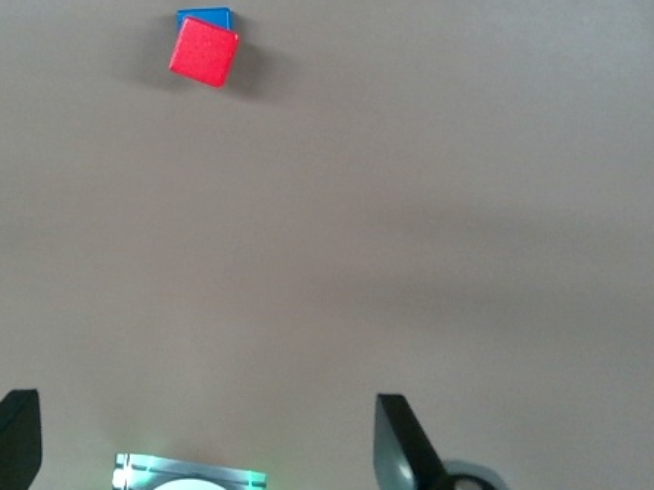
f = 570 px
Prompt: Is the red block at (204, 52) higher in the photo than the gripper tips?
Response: yep

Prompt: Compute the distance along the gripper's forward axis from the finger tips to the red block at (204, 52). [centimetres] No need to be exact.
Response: 35 cm

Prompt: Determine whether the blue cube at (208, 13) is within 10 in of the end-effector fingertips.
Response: nope

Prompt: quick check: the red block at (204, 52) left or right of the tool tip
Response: left

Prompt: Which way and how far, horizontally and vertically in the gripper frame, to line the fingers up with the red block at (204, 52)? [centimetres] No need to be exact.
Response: left by 3 cm, up by 15 cm

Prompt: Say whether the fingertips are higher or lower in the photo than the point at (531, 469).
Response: higher

